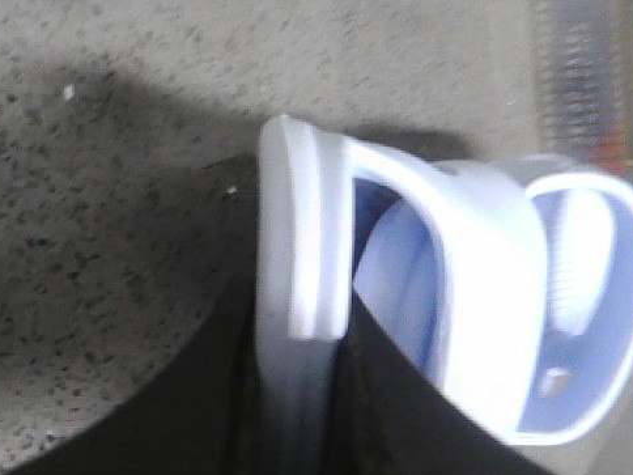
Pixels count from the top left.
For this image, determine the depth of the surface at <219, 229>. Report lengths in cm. 20.9 cm
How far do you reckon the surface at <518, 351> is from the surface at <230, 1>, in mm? 143 mm
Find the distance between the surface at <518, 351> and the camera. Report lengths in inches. 7.0 in
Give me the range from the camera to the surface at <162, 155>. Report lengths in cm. 19.0 cm
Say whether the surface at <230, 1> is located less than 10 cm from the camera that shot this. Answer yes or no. No
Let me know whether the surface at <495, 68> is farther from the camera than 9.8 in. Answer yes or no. Yes
